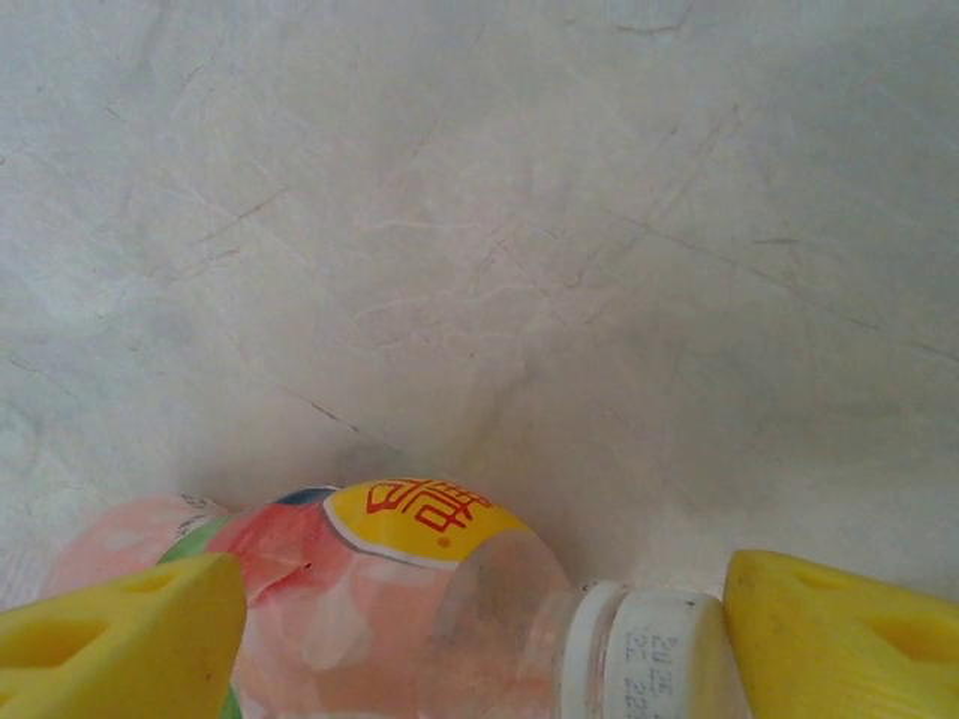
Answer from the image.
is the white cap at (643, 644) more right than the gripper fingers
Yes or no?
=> yes
